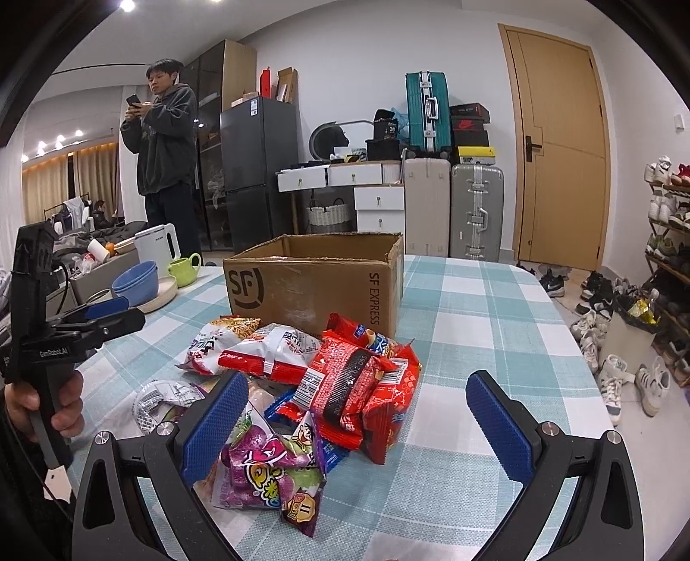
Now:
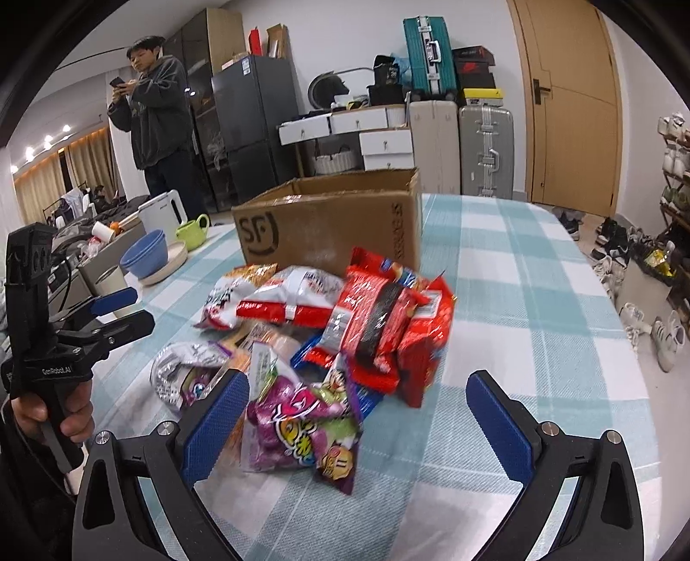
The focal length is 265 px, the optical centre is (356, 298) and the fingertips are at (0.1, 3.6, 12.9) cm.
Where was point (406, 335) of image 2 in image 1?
[371, 398]
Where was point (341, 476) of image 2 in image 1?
[304, 519]
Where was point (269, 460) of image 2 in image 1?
[238, 498]
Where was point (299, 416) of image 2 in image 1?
[268, 463]
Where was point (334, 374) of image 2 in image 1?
[302, 429]
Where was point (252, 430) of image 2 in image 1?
[225, 470]
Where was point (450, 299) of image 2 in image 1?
[416, 367]
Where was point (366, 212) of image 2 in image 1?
[346, 278]
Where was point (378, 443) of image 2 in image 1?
[340, 494]
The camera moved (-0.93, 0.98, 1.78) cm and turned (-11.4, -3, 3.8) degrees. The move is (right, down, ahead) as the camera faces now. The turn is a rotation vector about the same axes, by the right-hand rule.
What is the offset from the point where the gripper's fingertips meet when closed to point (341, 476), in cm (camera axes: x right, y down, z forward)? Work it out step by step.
In image 1: (304, 519)
Lens distortion: too large to triangulate
Estimated depth ~ 14.9 cm
Right of the camera ~ -1.1 cm
Down from the camera ~ 11.9 cm
From the fingertips = (right, down, depth) - fingertips = (-1.1, 11.9, 14.9) - (0.1, 3.6, 12.9) = (-1.2, 8.3, 2.0) cm
Would the fingertips close on that exact spot? no
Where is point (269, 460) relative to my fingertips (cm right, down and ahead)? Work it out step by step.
In image 1: (238, 498)
Lens distortion: too large to triangulate
Estimated depth ~ 14.2 cm
Right of the camera ~ -5.7 cm
Down from the camera ~ 10.5 cm
From the fingertips = (right, down, depth) - fingertips = (-5.7, 10.5, 14.2) - (0.1, 3.6, 12.9) = (-5.8, 6.9, 1.3) cm
Would the fingertips close on that exact spot? no
